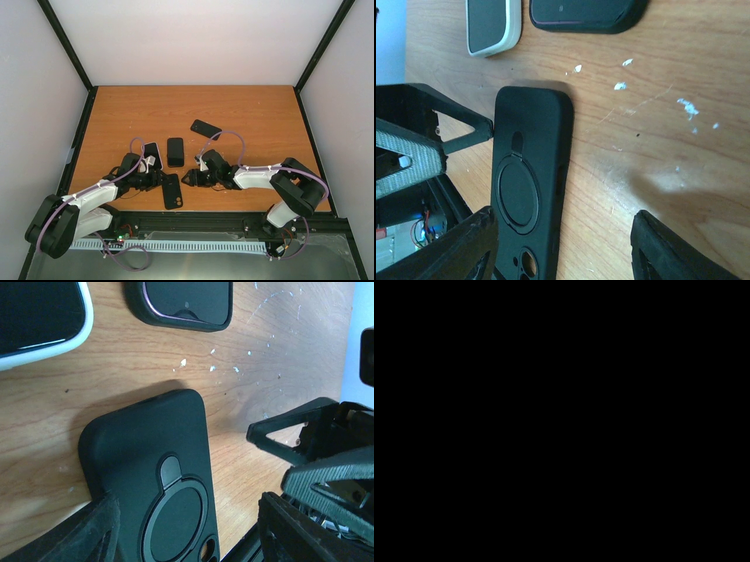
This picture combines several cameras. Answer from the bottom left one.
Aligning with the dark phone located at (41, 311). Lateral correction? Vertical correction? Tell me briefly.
About 45 millimetres left and 73 millimetres up.
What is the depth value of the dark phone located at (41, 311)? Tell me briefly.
Estimated at 68 millimetres.
